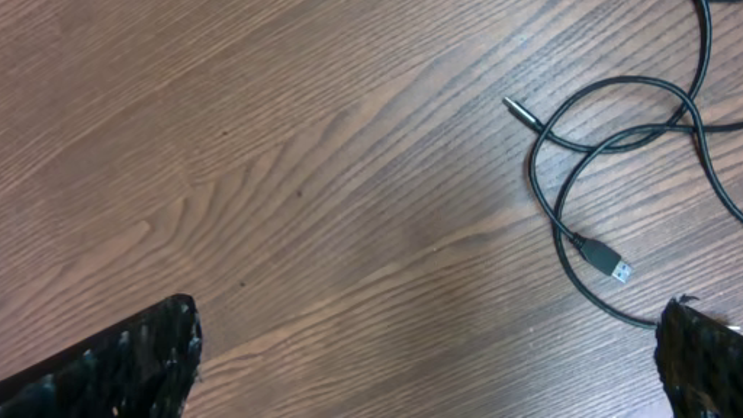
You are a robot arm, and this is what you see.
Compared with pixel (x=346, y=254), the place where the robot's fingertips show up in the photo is lower.
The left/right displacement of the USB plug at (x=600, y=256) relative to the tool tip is 4 inches right.
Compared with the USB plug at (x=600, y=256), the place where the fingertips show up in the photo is lower.
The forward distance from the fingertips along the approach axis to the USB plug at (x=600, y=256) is 7 inches.
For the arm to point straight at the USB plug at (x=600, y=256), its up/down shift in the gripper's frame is 5 inches down.
